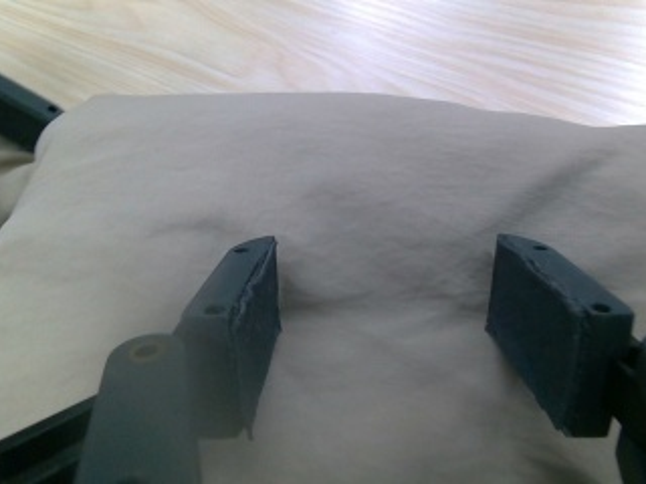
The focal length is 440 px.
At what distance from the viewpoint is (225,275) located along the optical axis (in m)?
0.09

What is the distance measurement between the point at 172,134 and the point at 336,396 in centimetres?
12.3

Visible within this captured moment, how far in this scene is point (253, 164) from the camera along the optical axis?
0.527ft

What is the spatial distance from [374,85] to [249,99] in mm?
56

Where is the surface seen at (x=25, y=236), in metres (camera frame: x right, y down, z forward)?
(-0.091, -0.002, 0.139)

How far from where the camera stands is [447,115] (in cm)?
15.9

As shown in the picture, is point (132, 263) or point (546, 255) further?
point (132, 263)

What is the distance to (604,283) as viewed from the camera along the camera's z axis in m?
0.11

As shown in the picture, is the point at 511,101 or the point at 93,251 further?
the point at 511,101

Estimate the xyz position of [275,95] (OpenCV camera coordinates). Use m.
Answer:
(-0.019, -0.059, 0.179)

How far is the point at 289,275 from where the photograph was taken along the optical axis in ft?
0.41

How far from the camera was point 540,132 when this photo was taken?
146mm

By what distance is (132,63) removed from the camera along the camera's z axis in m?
0.22

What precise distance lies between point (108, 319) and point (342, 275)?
0.06 m

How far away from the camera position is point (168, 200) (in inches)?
5.89

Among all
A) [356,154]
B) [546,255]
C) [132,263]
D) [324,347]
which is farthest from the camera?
[356,154]

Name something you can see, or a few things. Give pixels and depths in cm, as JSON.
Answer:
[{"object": "cloth", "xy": [404, 182], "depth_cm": 13.9}]

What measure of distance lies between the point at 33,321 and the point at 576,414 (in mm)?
125
